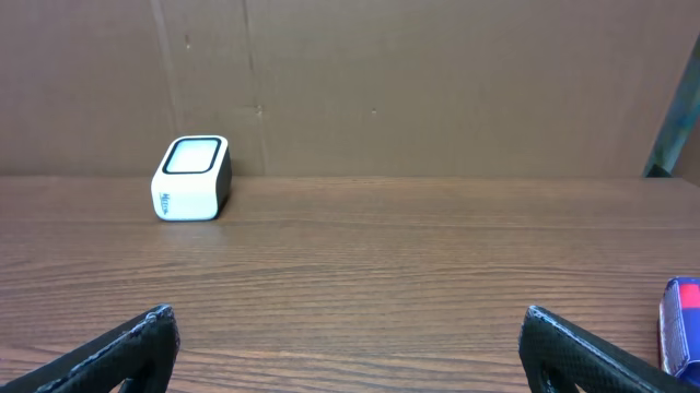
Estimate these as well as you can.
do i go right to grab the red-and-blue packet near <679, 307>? yes
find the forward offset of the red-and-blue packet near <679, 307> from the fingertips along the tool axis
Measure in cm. Roughly 15.2 cm.
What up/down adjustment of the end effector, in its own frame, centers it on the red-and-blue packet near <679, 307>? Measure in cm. Down: 13.1 cm.
